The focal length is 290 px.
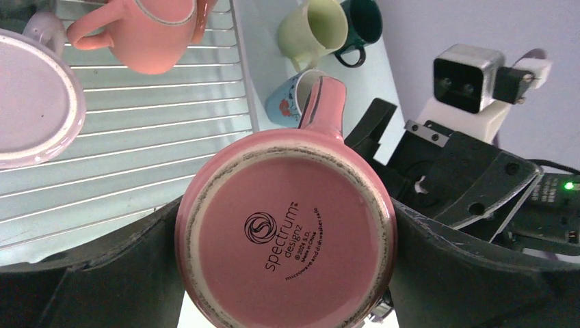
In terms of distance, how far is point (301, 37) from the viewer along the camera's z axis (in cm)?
45.6

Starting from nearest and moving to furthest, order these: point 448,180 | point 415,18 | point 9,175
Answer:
point 448,180, point 9,175, point 415,18

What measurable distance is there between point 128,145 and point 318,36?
0.345 metres

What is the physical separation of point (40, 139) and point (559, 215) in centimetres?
40.0

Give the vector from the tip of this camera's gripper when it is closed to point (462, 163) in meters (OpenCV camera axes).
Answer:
(0.125, -0.019, 0.062)

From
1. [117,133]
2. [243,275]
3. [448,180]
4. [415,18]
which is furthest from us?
[415,18]

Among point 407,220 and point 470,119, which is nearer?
point 407,220

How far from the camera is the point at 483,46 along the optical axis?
578mm

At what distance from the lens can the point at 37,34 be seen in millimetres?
233

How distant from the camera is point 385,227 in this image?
10.4cm

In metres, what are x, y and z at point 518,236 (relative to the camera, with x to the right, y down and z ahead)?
(0.196, 0.061, 0.252)

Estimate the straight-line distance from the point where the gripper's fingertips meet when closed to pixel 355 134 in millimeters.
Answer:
129

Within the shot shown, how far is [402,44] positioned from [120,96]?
0.615m

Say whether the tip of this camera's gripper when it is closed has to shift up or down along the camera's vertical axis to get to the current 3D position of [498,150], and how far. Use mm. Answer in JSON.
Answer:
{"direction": "up", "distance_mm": 27}

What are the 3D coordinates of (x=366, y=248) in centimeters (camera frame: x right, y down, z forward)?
(2.7, 3.0, 10.4)

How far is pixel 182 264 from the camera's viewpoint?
104 mm

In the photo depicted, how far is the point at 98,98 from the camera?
0.353m

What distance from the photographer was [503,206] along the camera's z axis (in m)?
0.187

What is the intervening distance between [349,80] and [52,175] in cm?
51.7

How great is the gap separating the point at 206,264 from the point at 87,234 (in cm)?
32.7

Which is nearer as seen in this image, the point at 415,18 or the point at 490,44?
the point at 490,44

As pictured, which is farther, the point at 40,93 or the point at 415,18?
the point at 415,18

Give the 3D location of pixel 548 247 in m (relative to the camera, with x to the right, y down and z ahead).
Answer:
(0.214, 0.068, 0.242)

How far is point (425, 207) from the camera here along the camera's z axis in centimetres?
22.7

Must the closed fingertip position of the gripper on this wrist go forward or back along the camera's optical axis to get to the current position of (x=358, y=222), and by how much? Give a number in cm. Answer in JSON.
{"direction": "back", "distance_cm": 4.5}

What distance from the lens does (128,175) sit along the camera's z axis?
37.2 cm

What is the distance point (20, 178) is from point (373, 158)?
366 millimetres
